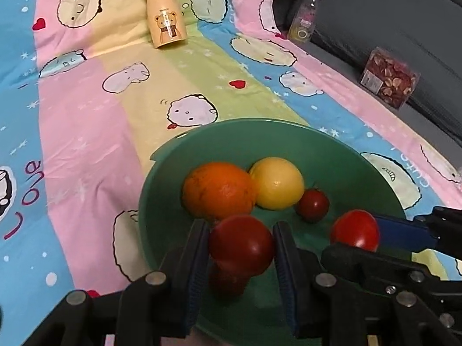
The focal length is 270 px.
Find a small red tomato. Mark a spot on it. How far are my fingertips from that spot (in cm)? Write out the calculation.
Where the fingertips would meet: at (244, 231), depth ~ 13.1 cm
Small red tomato: at (313, 204), depth ~ 25.8 cm
Ahead = object depth - fingertip depth = 25.8 - 13.1 = 12.7 cm
Right of the fingertips ~ 6.8 cm
Down from the fingertips ~ 0.9 cm
Distance = sqrt(ahead**2 + right**2 + down**2) = sqrt(12.7**2 + 6.8**2 + 0.9**2) = 14.4 cm
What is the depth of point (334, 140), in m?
0.251
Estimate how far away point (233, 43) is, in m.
0.557
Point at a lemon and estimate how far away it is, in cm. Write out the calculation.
Pixel: (277, 182)
Edge pixels: (271, 157), (284, 209)
Size in the image = sqrt((284 - 271)**2 + (209 - 157)**2) = 54 px
Actual size ~ 5.2 cm
Depth = focal length * actual size / size in the image = 270 * 5.2 / 54 = 26.0 cm
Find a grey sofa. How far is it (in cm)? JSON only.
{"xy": [440, 19], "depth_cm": 48.3}
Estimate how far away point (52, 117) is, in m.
0.294
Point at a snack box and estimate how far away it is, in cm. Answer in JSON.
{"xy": [390, 80], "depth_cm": 51.9}
